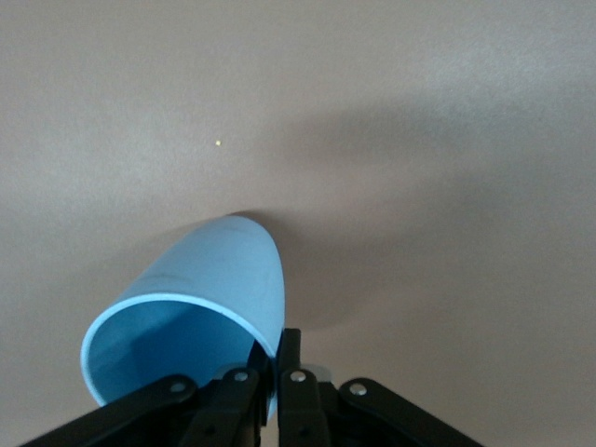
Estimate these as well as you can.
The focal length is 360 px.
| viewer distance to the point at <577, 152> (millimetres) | 229 |
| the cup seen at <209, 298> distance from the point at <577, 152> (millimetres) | 245 |
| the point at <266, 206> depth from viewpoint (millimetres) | 229 |
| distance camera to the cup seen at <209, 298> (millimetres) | 121 |
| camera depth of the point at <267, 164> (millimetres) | 223 |
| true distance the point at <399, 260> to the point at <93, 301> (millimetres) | 206 |
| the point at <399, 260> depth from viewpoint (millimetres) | 240 |
